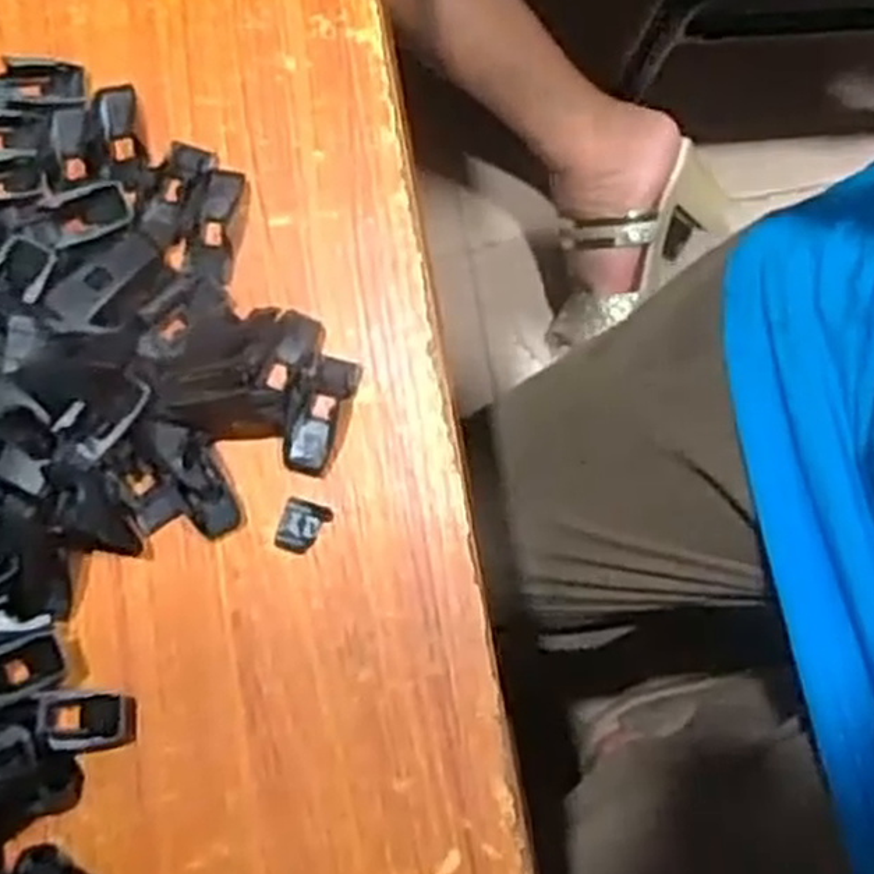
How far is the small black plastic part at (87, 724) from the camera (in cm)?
35.9
